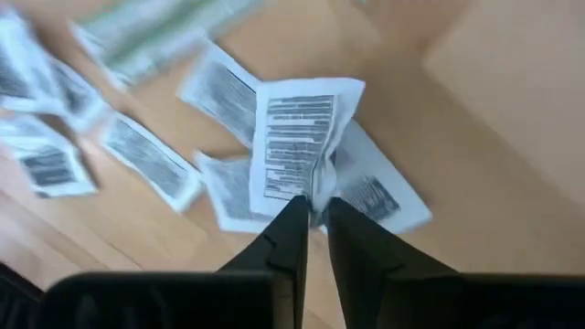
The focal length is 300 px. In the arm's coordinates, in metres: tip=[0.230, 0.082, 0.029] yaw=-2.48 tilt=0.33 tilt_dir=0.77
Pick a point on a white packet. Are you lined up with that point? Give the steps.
White packet: at (129, 141)
Spot straight below the gripper: (337, 183)
Error right in the picture ≈ -0.112 m
Error up in the picture ≈ 0.010 m
Picture right, in the arm's axes = (cos(yaw), sin(yaw)) = (cos(-2.48), sin(-2.48)) = (-0.789, -0.614)
Picture up, in the arm's axes = (-sin(yaw), cos(yaw)) = (0.614, -0.789)
Move = error right × picture right + error up × picture up = -0.112 × (-0.789, -0.614) + 0.010 × (0.614, -0.789) = (0.095, 0.061) m
Target = tip + move = (0.230, 0.082) + (0.095, 0.061) = (0.325, 0.143) m
Distance to move = √(0.095² + 0.061²) = 0.113 m
Lined up (within 0.02 m)? 0.113 ≥ 0.02, so no
